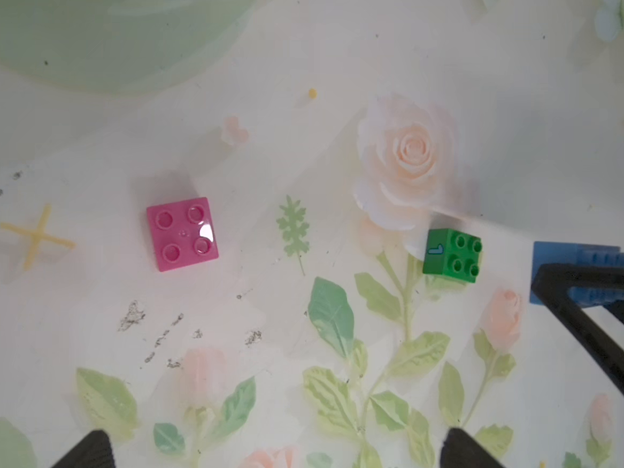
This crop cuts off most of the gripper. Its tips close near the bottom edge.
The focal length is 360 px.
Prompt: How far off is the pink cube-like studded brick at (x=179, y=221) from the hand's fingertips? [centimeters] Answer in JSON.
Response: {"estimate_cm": 12.2}

